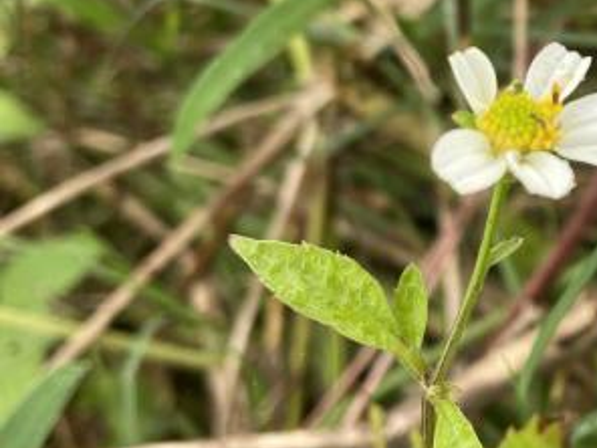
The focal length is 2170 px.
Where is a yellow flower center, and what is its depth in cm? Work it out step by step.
Position in the image: (521, 122)
Opposite edges: (476, 124), (559, 120)
Size in the image = sqrt((559 - 476)**2 + (124 - 120)**2) = 83 px
Actual size ~ 1.1 cm
Depth = focal length * actual size / size in the image = 2170 * 1.1 / 83 = 28.8 cm
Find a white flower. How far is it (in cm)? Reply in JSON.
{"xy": [537, 126], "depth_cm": 29.9}
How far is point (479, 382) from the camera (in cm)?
39.2
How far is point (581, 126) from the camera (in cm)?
30.5
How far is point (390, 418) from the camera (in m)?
0.395
